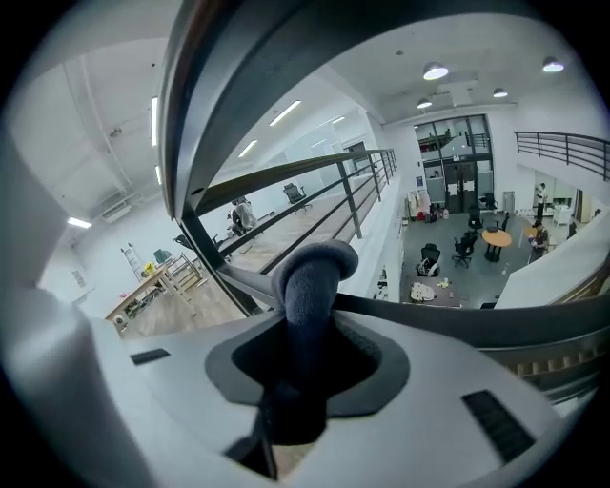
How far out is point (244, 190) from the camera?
589 mm

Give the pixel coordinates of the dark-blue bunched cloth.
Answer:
(308, 285)

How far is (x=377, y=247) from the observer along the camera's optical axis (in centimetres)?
137.1

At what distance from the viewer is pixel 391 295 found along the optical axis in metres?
3.411

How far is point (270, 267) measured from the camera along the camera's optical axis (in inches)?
28.49

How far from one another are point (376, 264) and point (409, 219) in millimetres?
8079

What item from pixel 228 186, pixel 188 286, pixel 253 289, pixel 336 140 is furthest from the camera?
pixel 336 140

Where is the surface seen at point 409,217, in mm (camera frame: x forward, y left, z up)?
(7077, -5884, 1270)

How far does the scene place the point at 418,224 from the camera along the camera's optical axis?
649.6 centimetres

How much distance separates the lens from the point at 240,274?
31.9cm

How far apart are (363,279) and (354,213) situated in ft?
2.463

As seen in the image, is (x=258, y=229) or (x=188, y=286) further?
(x=188, y=286)

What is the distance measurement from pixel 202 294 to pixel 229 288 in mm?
2673

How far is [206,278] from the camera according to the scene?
2.898 meters

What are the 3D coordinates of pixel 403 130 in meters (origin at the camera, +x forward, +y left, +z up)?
(5.097, -4.714, 5.282)

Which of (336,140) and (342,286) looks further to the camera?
(336,140)

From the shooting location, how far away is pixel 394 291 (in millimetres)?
3309

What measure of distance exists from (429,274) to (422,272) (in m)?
0.228
